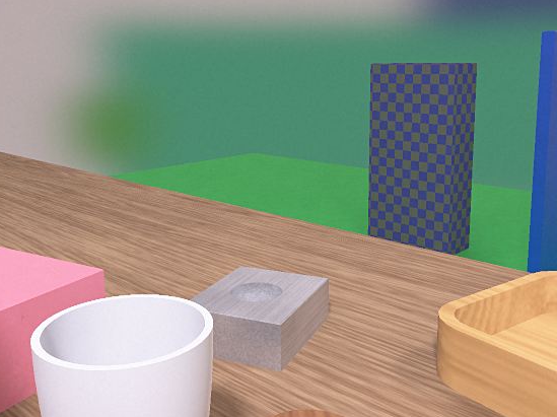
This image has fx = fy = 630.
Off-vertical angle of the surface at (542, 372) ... 1°
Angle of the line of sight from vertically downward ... 76°
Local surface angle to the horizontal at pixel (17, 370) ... 90°
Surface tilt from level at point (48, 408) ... 86°
